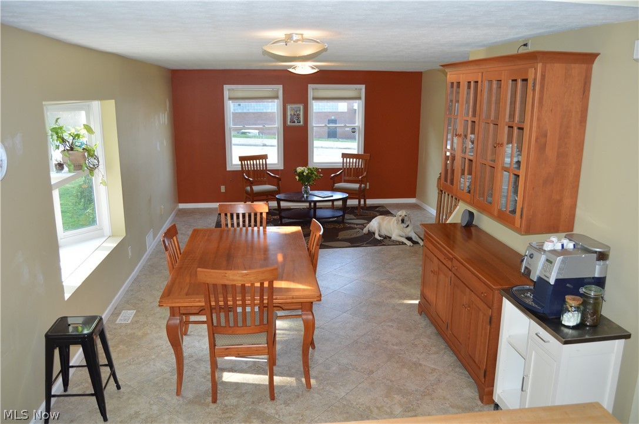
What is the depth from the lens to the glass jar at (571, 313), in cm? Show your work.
Edges: (574, 295), (569, 328)
Real size across the view: about 17.8 cm
Apparent size = sqrt((574 - 569)^2 + (328 - 295)^2) = 33 px
Focal length: about 480 px
Distance from the camera = focal length * real size / apparent size = 480 * 17.8 / 33 = 258.9 cm
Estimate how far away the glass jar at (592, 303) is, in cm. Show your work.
Edges: (592, 284), (592, 326)
Real size across the view: about 22.9 cm
Apparent size = 326 - 284 = 42 px
Distance from the camera = focal length * real size / apparent size = 480 * 22.9 / 42 = 261.7 cm
